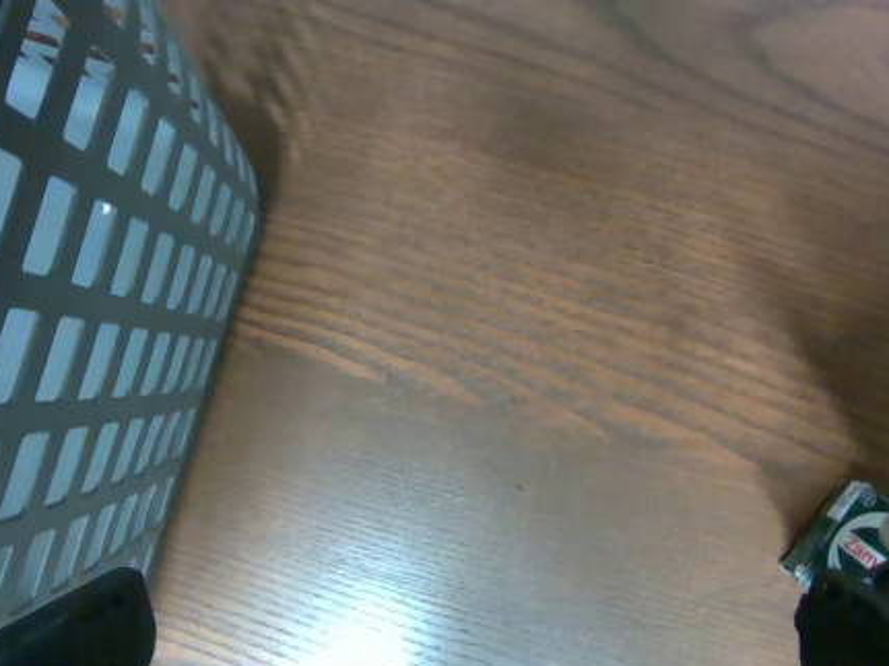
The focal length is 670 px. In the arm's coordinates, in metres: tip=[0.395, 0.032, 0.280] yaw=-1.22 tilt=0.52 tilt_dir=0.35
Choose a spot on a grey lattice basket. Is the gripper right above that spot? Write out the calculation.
Grey lattice basket: pixel (31, 188)
Where the gripper would land: (465, 464)
Error right in the picture ≈ -0.111 m
Error up in the picture ≈ 0.085 m
Picture right, in the arm's axes = (cos(yaw), sin(yaw)) = (cos(-1.22), sin(-1.22)) = (0.344, -0.939)
Picture up, in the arm's axes = (-sin(yaw), cos(yaw)) = (0.939, 0.344)
Move = error right × picture right + error up × picture up = -0.111 × (0.344, -0.939) + 0.085 × (0.939, 0.344) = (0.042, 0.133) m
Target = tip + move = (0.395, 0.032) + (0.042, 0.133) = (0.437, 0.165) m
Distance to move = √(0.042² + 0.133²) = 0.139 m
Lined up (within 0.02 m)? 0.139 ≥ 0.02, so no
